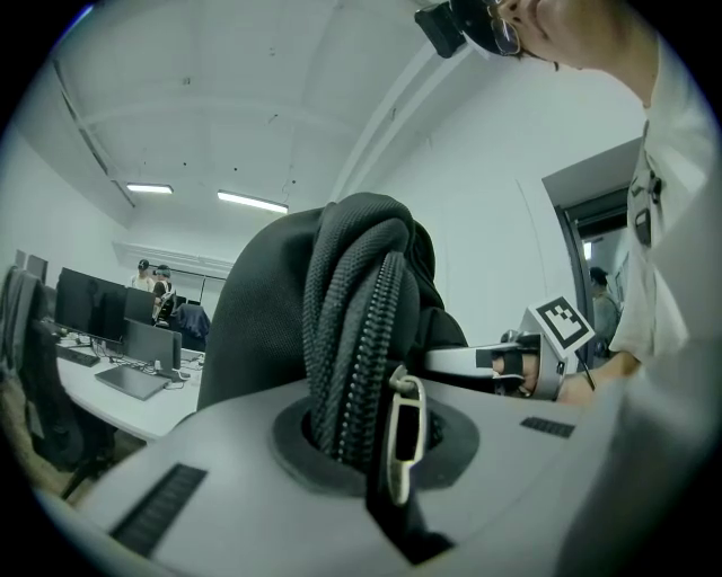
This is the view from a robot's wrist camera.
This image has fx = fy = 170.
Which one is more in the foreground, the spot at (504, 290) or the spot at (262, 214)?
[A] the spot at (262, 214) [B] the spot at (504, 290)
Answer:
[B]
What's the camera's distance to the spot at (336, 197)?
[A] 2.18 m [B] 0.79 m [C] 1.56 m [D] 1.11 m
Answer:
[A]
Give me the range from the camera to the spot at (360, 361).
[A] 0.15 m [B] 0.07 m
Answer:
[B]
